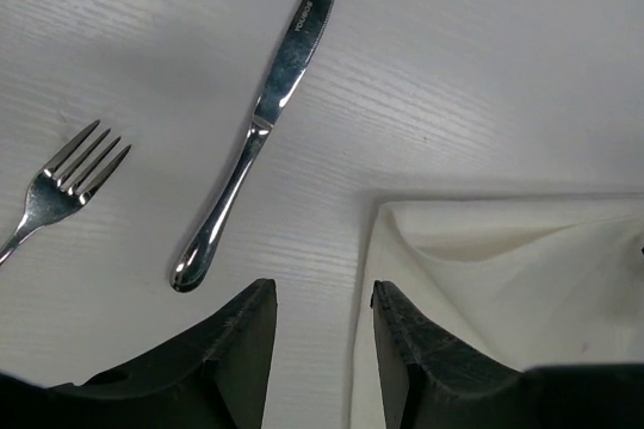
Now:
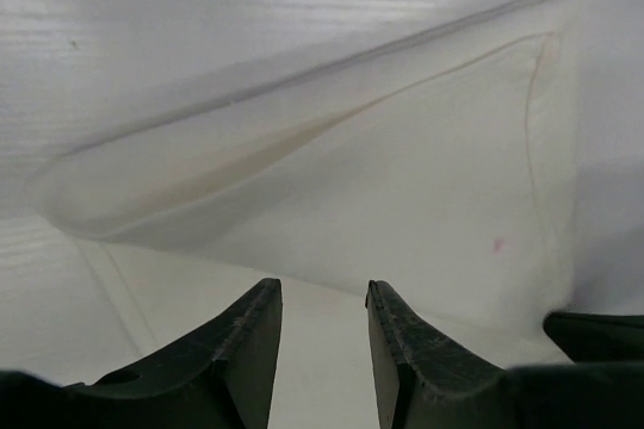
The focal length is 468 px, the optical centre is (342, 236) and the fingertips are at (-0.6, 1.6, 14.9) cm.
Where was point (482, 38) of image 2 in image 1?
[622, 209]
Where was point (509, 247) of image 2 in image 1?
[591, 352]
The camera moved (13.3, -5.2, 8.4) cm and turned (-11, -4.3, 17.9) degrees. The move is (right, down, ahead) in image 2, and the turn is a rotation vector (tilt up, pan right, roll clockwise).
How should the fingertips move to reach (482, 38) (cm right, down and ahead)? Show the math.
In image 1: (622, 209)
Lens distortion: small
Without the rotation = (622, 209) rotated by (11, 4.3, -17.9) degrees = (648, 14)
Shift in x = 648 - 482 = 166 px
Pixels from centre = 648 - 342 = 306 px
Depth = (focal length · move right - pixels from centre · move ahead) / shift = (468 · 13.3 - 306 · 8.4) / 166 = (6224.4 - 2570.4) / 166 = 3654 / 166 = 22.0 cm
Right of the camera ≈ 6.7 cm
Down from the camera ≈ -9.4 cm
Offset = (right, down, depth) - fingertips = (6.7, -9.4, 22.0) - (-0.6, 1.6, 14.9) = (7.3, -11.0, 7.1) cm
Between the fingers? no
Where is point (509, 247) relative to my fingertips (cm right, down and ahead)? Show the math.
In image 1: (591, 352)
Lens distortion: small
Without the rotation = (591, 352) rotated by (11, 4.3, -17.9) degrees = (645, 175)
Shift in x = 645 - 509 = 136 px
Pixels from centre = 645 - 342 = 303 px
Depth = (focal length · move right - pixels from centre · move ahead) / shift = (468 · 13.3 - 303 · 8.4) / 136 = (6224.4 - 2545.2) / 136 = 3679.2 / 136 = 27.1 cm
Right of the camera = (x - centre x) · depth / focal length = (509 - 342) · 27.1 / 468 = 9.7 cm
Down from the camera = (y - centre y) · depth / focal length = (247 - 236) · 27.1 / 468 = 0.6 cm
Offset = (right, down, depth) - fingertips = (9.7, 0.6, 27.1) - (-0.6, 1.6, 14.9) = (10.3, -1.0, 12.2) cm
Between the fingers? no
